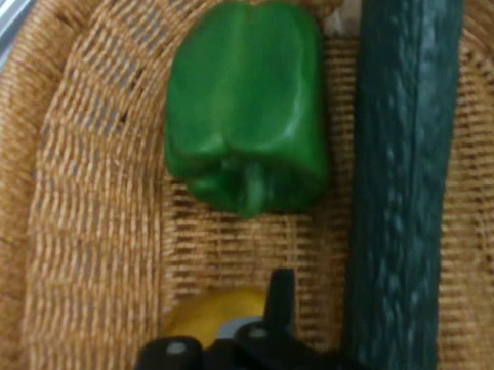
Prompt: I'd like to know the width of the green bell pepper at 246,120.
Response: about 6.1 centimetres

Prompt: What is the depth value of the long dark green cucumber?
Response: about 21.4 centimetres

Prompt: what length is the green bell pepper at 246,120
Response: about 9.0 centimetres

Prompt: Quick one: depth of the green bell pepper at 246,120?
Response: about 23.0 centimetres

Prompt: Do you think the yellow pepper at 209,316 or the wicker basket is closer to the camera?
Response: the yellow pepper

